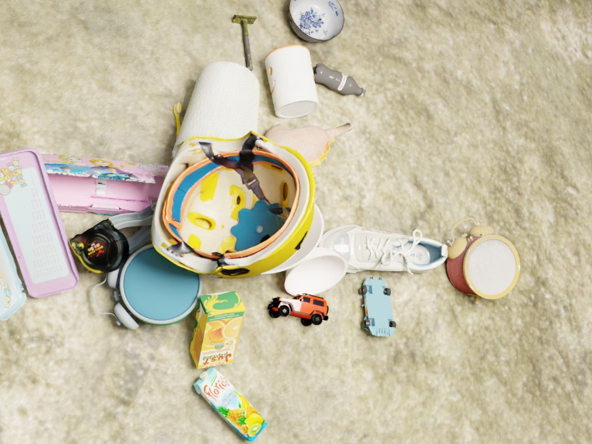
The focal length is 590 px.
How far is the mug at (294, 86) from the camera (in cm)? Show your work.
Opposite edges: (284, 45), (299, 117)
Actual size ≈ 13.0 cm
Size in pixels = sqrt((299 - 284)^2 + (117 - 45)^2) = 74 px
Distance from the camera = focal length * actual size / size in pixels = 590 * 13.0 / 74 = 103.6 cm
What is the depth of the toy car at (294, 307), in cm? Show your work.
Opposite edges: (267, 309), (328, 309)
Actual size ≈ 10.1 cm
Size in pixels = 328 - 267 = 61 px
Distance from the camera = focal length * actual size / size in pixels = 590 * 10.1 / 61 = 97.7 cm
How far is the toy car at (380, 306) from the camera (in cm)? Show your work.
Opposite edges: (374, 276), (379, 336)
Actual size ≈ 10.7 cm
Size in pixels = sqrt((379 - 374)^2 + (336 - 276)^2) = 60 px
Distance from the camera = focal length * actual size / size in pixels = 590 * 10.7 / 60 = 105.2 cm
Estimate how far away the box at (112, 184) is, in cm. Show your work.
Opposite edges: (43, 159), (167, 171)
Actual size ≈ 18.9 cm
Size in pixels = sqrt((167 - 43)^2 + (171 - 159)^2) = 125 px
Distance from the camera = focal length * actual size / size in pixels = 590 * 18.9 / 125 = 89.2 cm
